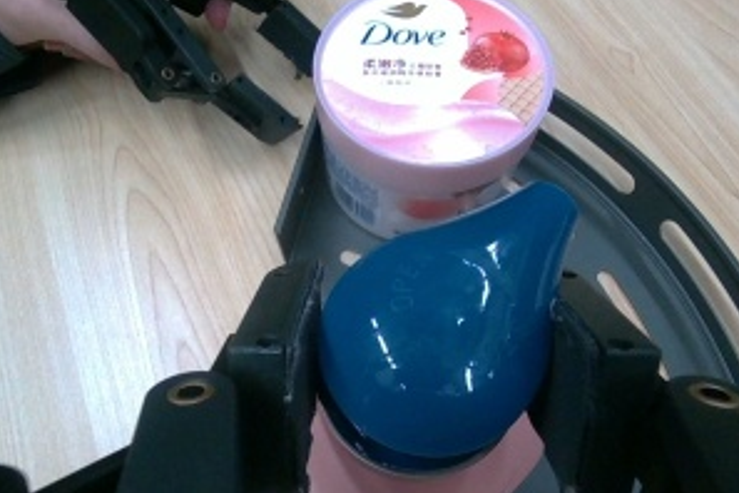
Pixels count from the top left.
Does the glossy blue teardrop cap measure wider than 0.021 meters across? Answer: Yep.
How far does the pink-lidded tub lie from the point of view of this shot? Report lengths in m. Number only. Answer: 0.22
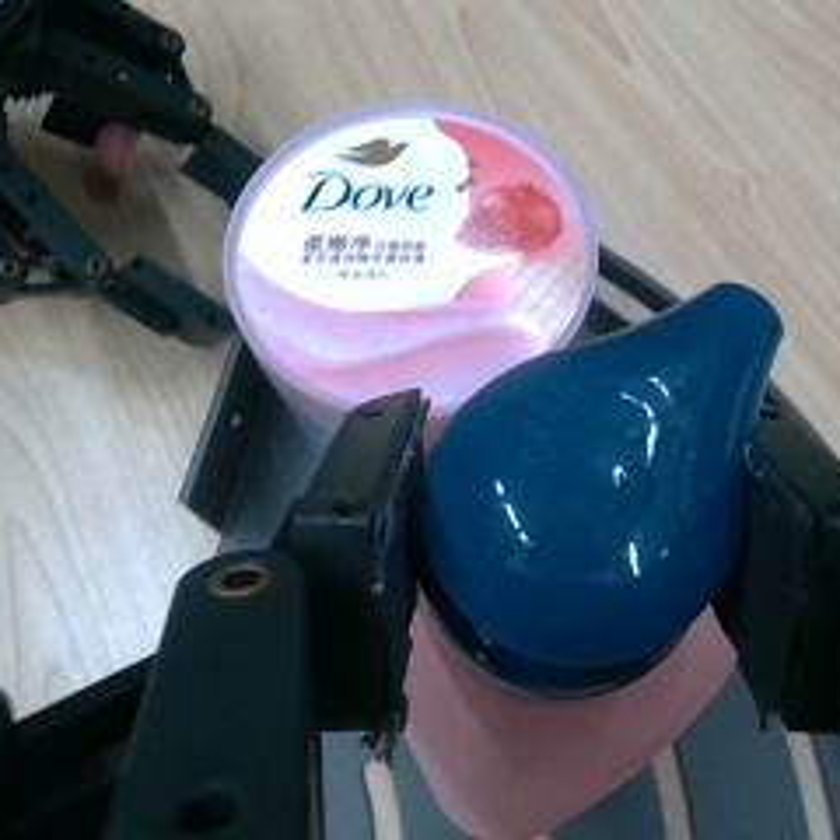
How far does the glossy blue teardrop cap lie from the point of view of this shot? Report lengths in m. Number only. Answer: 0.09
